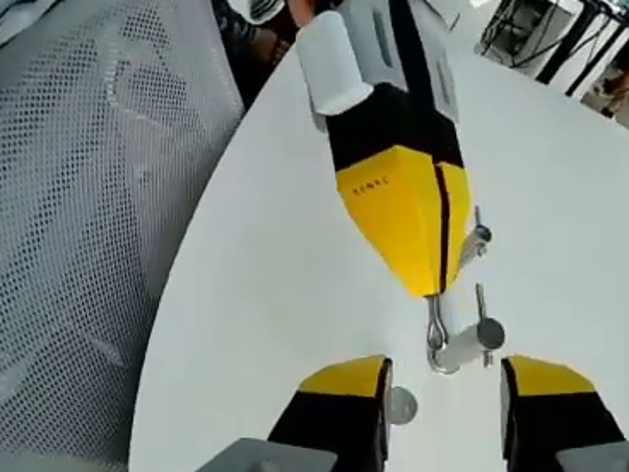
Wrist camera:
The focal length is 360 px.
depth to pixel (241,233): 26 centimetres
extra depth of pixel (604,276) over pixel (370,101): 18 centimetres
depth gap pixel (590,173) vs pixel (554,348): 13 centimetres
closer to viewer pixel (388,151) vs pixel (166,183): pixel (388,151)
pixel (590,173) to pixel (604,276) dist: 17 centimetres
